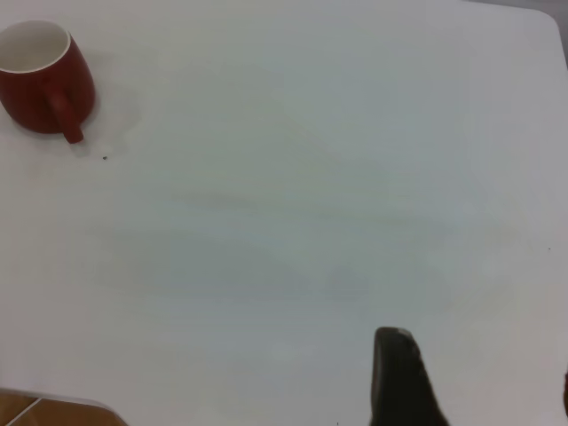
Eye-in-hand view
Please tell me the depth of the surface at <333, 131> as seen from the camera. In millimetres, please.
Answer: About 581 mm.
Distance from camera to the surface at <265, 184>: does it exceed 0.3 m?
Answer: Yep.
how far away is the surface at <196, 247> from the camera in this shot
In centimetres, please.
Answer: About 50.8 cm.
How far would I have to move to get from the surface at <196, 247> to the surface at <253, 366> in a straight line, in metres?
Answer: About 0.125 m.
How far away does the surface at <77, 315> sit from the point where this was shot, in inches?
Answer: About 18.6 in.
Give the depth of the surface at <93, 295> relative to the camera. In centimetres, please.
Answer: About 48.2 cm.
